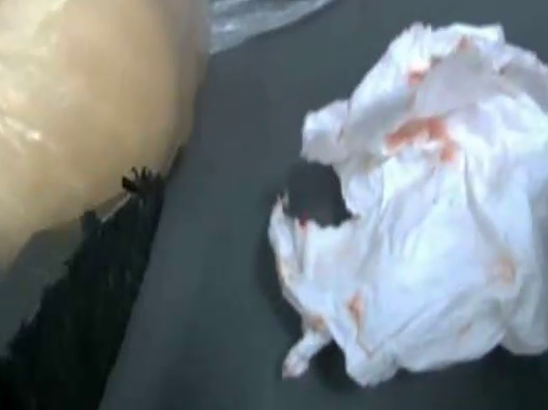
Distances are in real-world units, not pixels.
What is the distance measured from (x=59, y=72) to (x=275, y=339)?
73 millimetres

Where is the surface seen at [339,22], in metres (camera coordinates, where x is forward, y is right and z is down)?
(0.195, 0.026, -0.054)

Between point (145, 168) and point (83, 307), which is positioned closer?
point (83, 307)

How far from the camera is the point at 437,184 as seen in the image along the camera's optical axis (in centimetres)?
11.4

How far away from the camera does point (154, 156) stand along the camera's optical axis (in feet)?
0.457

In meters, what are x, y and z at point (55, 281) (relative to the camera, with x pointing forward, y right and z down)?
(0.087, -0.035, 0.009)

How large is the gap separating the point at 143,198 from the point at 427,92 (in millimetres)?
69

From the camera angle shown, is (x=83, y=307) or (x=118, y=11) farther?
(x=118, y=11)

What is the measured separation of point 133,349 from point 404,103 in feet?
0.280

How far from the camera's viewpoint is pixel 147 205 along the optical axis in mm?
123

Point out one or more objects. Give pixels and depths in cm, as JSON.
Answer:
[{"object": "crumpled white tissue", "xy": [435, 213], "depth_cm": 11.2}]

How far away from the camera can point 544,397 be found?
0.420ft

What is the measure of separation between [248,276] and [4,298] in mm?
73

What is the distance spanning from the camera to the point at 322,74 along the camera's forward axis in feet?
0.599

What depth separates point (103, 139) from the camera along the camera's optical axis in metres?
0.127

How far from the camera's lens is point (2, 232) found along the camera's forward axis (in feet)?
0.414

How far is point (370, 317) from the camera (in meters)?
0.114

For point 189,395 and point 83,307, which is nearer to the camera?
point 83,307
